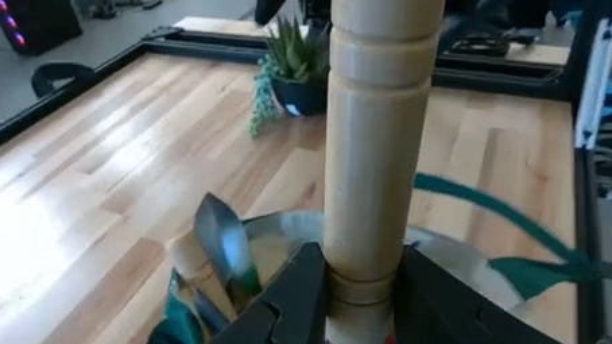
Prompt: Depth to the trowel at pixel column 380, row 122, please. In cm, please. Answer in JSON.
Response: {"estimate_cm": 7.5}

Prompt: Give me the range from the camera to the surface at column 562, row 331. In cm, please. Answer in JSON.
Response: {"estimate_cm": 33.9}

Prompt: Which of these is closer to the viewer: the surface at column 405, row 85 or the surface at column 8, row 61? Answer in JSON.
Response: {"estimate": "surface at column 405, row 85"}

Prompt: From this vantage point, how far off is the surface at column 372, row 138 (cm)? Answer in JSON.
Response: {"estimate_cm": 7.7}

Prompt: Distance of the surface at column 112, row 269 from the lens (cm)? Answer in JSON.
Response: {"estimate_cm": 43.3}

